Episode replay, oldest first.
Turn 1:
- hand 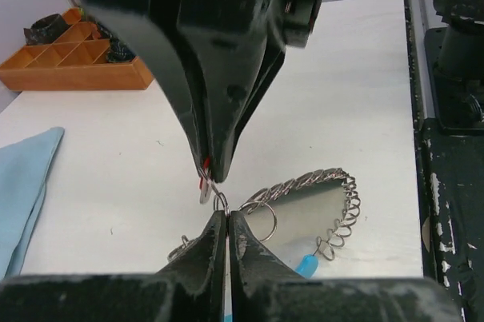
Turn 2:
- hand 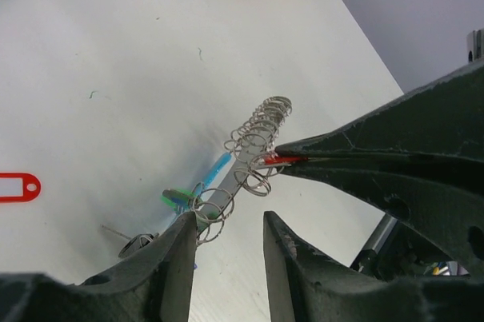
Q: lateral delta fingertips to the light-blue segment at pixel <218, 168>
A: I'd say 1.1cm to the left.
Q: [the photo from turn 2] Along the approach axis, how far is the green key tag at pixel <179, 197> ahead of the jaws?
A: About 8.5cm, forward only.
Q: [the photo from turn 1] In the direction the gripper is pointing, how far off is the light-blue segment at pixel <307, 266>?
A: Roughly 3.0cm.
